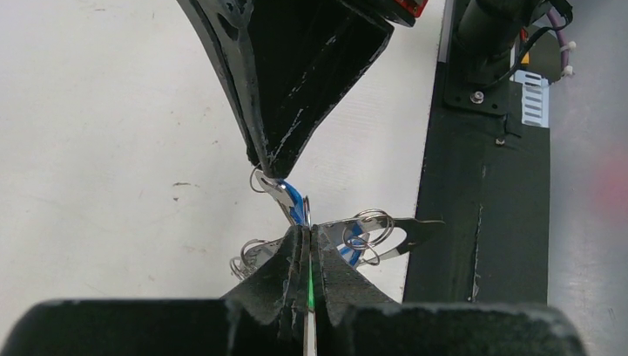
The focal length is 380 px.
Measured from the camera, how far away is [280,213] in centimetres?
36.6

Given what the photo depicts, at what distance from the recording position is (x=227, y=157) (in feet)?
1.271

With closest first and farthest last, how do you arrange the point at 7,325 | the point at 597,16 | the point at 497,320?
the point at 497,320 → the point at 7,325 → the point at 597,16

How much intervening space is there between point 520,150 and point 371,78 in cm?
17.7

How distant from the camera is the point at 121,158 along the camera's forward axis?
38.5 cm

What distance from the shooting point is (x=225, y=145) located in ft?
1.289

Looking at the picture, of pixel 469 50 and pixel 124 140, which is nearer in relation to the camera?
pixel 124 140

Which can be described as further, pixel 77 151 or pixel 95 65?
pixel 95 65

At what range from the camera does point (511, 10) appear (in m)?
0.348

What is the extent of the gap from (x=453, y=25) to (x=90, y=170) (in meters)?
0.435

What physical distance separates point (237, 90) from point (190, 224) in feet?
0.814

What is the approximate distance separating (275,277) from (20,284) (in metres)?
0.362

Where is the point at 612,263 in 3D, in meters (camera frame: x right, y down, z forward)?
(0.284, 0.081, 0.351)

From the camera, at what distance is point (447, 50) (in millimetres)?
449

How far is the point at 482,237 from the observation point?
0.360 m

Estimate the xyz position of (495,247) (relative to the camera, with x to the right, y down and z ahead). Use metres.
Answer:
(0.173, 0.066, 0.356)

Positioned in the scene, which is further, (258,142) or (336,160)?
(336,160)

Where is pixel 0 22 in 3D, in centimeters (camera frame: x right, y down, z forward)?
(-37.4, -18.5, 45.1)

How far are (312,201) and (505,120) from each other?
9.12 inches

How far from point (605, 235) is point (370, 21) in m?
0.364

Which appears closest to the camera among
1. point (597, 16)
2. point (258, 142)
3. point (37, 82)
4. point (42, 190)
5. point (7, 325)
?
point (258, 142)

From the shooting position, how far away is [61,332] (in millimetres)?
31

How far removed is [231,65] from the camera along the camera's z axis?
0.133m
